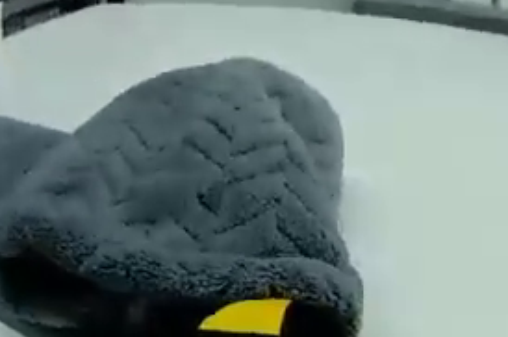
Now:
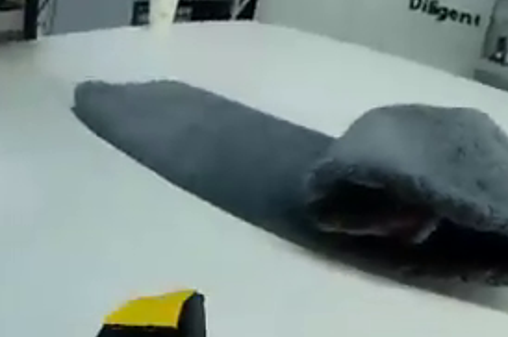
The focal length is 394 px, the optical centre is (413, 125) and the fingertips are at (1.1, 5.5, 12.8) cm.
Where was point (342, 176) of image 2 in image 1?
out of view
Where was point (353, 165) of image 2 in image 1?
out of view
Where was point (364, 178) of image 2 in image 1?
[6, 246]
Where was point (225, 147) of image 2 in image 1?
out of view
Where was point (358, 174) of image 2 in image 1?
[0, 240]
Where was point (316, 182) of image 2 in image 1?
out of view
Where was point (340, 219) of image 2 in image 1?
[25, 305]
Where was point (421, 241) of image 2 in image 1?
[136, 325]
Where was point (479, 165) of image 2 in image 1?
[214, 161]
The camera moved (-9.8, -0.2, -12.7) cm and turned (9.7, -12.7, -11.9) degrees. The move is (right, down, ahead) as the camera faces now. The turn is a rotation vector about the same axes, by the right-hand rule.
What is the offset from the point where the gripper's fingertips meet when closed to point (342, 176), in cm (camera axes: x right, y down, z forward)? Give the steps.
Match in image 1: out of view, so can't triangulate
Estimated depth ≈ 22.7 cm
Right of the camera = (x - centre x) · depth / focal length = (342 - 413) · 22.7 / 394 = -4.1 cm
Down from the camera = (y - centre y) · depth / focal length = (176 - 125) · 22.7 / 394 = 2.9 cm
Offset = (right, down, depth) - fingertips = (-4.1, 2.9, 22.7) - (1.1, 5.5, 12.8) = (-5.2, -2.6, 9.9) cm
Between the fingers? no
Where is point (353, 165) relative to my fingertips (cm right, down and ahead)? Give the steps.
Match in image 1: out of view, so can't triangulate
Estimated depth ≈ 22.9 cm
Right of the camera = (x - centre x) · depth / focal length = (353 - 413) · 22.9 / 394 = -3.5 cm
Down from the camera = (y - centre y) · depth / focal length = (165 - 125) · 22.9 / 394 = 2.3 cm
Offset = (right, down, depth) - fingertips = (-3.5, 2.3, 22.9) - (1.1, 5.5, 12.8) = (-4.6, -3.2, 10.1) cm
Between the fingers? no
